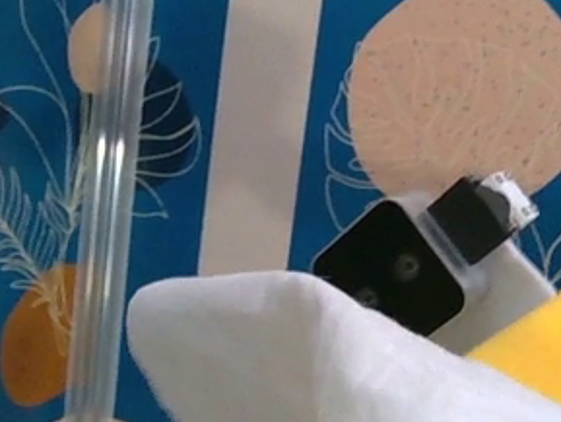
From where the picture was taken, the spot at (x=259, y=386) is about 115 mm away.
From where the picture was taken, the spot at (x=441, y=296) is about 236 mm away.
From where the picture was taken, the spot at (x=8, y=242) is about 817 mm away.
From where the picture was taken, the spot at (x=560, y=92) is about 691 mm away.
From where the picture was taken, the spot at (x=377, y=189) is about 778 mm away.
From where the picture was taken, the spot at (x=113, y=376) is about 946 mm away.
